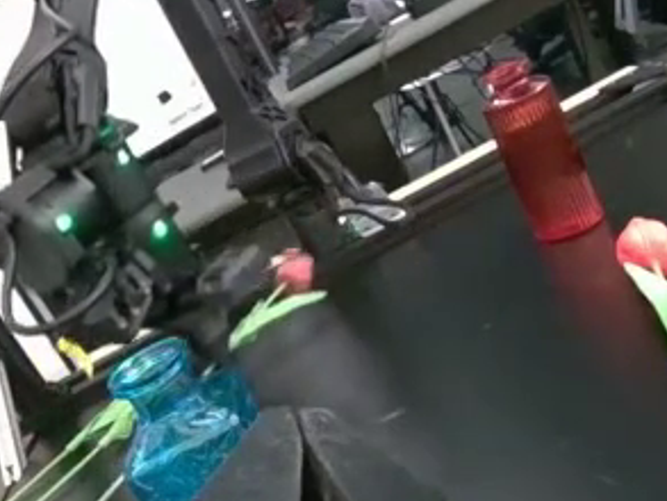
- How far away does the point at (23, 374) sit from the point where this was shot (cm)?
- Approx. 75.8 centimeters
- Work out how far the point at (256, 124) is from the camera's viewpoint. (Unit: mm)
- Approx. 712 millimeters
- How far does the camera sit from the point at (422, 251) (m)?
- Approx. 0.708 meters
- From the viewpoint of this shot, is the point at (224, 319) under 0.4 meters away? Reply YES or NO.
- NO
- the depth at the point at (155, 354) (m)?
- Approx. 0.384 meters
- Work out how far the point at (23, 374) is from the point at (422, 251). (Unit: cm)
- Approx. 43.7 centimeters
